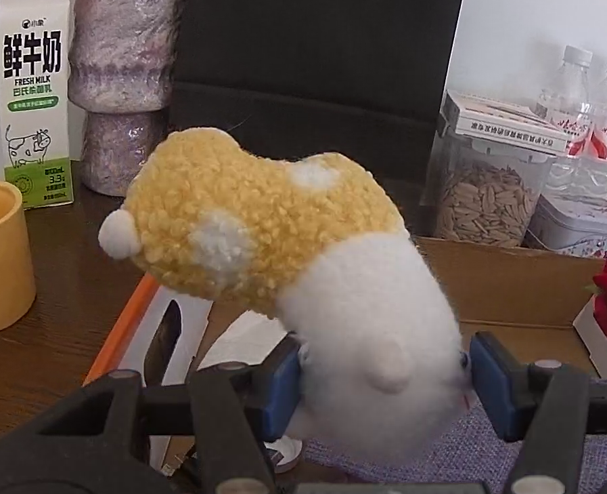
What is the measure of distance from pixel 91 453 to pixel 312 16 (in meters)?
0.427

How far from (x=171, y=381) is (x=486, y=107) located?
35.8 cm

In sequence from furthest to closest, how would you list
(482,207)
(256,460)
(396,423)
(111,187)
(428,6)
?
(111,187) → (482,207) → (428,6) → (396,423) → (256,460)

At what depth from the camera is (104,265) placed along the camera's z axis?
402mm

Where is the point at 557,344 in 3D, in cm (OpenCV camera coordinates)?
(20.0, 8.1, 36.2)

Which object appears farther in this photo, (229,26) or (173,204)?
(229,26)

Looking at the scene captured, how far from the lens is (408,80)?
1.418 ft

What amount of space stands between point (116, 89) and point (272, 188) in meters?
0.376

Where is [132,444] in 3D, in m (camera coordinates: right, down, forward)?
(-0.029, 0.033, 0.077)

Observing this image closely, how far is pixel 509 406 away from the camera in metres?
0.093

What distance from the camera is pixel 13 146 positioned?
16.85 inches

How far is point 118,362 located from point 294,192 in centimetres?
12.6

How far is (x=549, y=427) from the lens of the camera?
0.233 feet

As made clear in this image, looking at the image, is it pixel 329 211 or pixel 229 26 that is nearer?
pixel 329 211

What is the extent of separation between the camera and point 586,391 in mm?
81

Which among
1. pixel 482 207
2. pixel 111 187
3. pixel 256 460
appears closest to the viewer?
pixel 256 460

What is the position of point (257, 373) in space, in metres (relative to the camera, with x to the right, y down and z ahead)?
(-0.011, 0.028, 0.109)

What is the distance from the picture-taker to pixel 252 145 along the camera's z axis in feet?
1.569

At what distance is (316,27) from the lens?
425mm

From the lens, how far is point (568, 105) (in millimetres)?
499

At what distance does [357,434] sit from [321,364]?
21 mm

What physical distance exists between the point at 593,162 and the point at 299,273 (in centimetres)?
50.8

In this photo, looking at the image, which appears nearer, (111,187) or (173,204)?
(173,204)
